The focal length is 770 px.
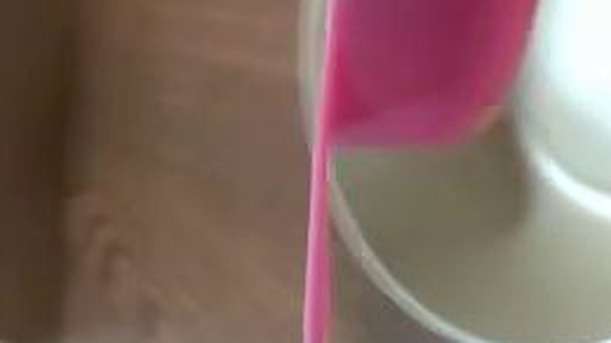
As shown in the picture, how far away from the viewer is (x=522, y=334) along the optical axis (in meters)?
0.195

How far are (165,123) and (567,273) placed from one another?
1.572 feet

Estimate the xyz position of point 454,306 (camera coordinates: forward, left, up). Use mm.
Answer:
(219, -43, -39)

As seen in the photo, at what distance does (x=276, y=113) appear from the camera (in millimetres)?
490

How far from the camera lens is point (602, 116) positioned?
0.772ft

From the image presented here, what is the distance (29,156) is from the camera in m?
0.928

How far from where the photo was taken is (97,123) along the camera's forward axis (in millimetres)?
823

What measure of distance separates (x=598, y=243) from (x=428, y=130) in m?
0.129

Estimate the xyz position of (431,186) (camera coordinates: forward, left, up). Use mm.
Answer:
(262, -43, -5)

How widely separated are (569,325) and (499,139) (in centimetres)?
9.1

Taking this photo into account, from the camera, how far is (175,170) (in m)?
0.638

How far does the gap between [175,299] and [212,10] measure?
0.246m

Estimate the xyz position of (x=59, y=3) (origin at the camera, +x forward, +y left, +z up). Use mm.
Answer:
(900, 290, 199)

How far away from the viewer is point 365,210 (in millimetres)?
250

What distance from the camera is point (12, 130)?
2.988 ft

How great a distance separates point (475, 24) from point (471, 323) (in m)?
0.115

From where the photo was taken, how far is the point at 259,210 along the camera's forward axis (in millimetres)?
514
